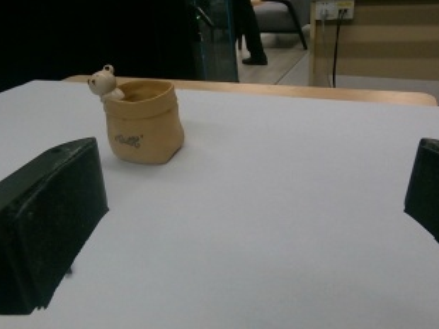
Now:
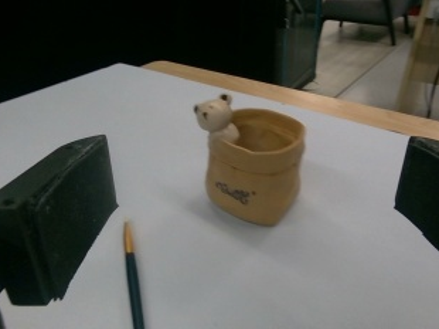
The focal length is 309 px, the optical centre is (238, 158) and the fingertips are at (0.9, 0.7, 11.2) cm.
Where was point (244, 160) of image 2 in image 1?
[128, 111]
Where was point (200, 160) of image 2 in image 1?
[103, 126]
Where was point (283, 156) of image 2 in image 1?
[157, 102]
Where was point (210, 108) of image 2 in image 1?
[96, 76]
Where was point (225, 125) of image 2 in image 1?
[112, 89]
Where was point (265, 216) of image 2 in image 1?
[155, 154]
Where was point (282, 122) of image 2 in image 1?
[160, 86]
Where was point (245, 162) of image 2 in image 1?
[129, 111]
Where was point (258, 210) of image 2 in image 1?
[148, 150]
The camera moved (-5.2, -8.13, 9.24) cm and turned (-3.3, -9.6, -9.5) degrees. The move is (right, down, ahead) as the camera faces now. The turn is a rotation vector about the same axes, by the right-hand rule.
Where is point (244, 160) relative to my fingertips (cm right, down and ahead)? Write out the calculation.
Match in image 1: (128, 111)
Lens distortion: small
Without the rotation = (128, 111) rotated by (3.3, 9.6, 9.5) degrees = (193, 82)
Disparity in y = 82 - 160 = -78 px
Pixels from centre = 82 - 158 = -76 px
Depth = (focal length · move down - pixels from centre · move ahead) / disparity = (309 · (-8.13) - (-76) · 9.24) / (-78) = (-2512.17 - (-702.24)) / (-78) = -1809.93 / (-78) = 23.2 cm
Right of the camera = (x - centre x) · depth / focal length = (244 - 238) · 23.2 / 309 = 0.5 cm
Down from the camera = (y - centre y) · depth / focal length = (160 - 158) · 23.2 / 309 = 0.2 cm
Offset = (right, down, depth) - fingertips = (0.5, 0.2, 23.2) - (0.9, 0.7, 11.2) = (-0.4, -0.5, 12.0) cm
Between the fingers? no
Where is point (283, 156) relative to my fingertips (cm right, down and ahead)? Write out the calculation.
Match in image 1: (157, 102)
Lens distortion: small
Without the rotation = (157, 102) rotated by (3.3, 9.6, 9.5) degrees = (221, 77)
Disparity in y = 77 - 156 = -79 px
Pixels from centre = 77 - 158 = -81 px
Depth = (focal length · move down - pixels from centre · move ahead) / disparity = (309 · (-8.13) - (-81) · 9.24) / (-79) = (-2512.17 - (-748.44)) / (-79) = -1763.73 / (-79) = 22.3 cm
Right of the camera = (x - centre x) · depth / focal length = (283 - 238) · 22.3 / 309 = 3.2 cm
Down from the camera = (y - centre y) · depth / focal length = (156 - 158) · 22.3 / 309 = -0.1 cm
Offset = (right, down, depth) - fingertips = (3.2, -0.1, 22.3) - (0.9, 0.7, 11.2) = (2.3, -0.8, 11.1) cm
Between the fingers? no
